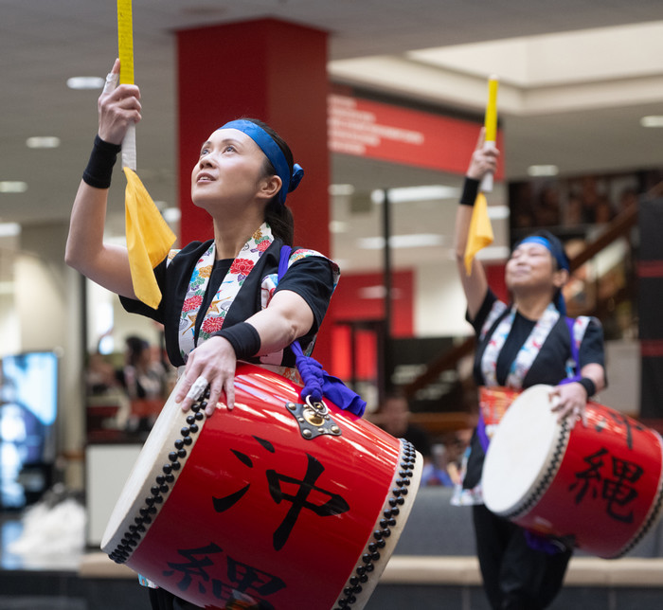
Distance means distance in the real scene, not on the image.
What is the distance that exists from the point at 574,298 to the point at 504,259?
7.27 meters

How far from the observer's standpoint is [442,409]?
14.1 meters

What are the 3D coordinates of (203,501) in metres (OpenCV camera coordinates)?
(-0.20, 0.31, 1.85)

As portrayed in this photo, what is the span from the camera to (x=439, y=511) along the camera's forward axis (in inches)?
224

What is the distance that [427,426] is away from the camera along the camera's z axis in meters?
11.2

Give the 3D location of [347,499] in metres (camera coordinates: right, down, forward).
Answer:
(0.03, 0.32, 1.91)

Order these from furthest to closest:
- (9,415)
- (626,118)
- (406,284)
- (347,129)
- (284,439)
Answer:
(406,284)
(9,415)
(626,118)
(347,129)
(284,439)

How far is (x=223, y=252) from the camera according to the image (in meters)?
2.21

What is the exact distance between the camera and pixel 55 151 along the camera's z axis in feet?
30.1

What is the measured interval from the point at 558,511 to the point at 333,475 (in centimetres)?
168

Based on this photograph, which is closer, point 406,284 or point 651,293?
point 651,293

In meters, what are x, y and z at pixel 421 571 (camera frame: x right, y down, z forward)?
(0.40, 1.19, 5.18)

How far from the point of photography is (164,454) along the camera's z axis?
185 cm

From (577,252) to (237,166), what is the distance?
10.1 metres

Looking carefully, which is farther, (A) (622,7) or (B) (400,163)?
(B) (400,163)

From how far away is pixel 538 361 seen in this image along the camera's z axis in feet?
12.6

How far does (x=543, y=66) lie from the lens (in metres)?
8.63

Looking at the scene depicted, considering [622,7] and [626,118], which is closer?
[622,7]

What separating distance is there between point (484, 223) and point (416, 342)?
46.0 ft

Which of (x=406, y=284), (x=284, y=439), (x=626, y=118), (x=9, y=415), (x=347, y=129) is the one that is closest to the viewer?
(x=284, y=439)

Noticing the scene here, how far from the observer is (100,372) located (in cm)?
1115

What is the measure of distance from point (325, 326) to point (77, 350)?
8.74m

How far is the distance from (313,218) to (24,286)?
8573mm
